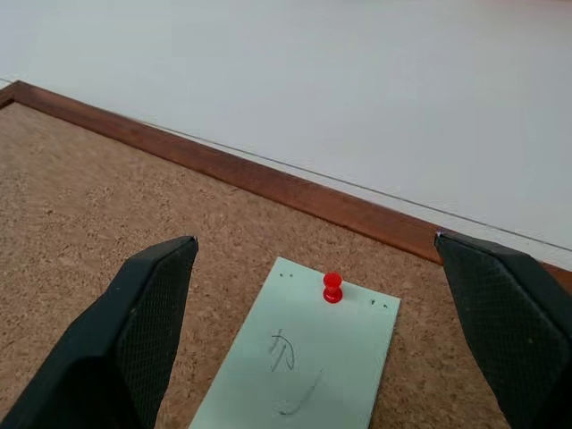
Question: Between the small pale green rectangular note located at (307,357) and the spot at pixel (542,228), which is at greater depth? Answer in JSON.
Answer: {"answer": "spot at pixel (542,228)"}

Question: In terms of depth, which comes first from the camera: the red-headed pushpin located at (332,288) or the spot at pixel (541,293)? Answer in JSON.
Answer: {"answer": "spot at pixel (541,293)"}

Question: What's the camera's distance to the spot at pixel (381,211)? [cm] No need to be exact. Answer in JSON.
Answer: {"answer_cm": 16}

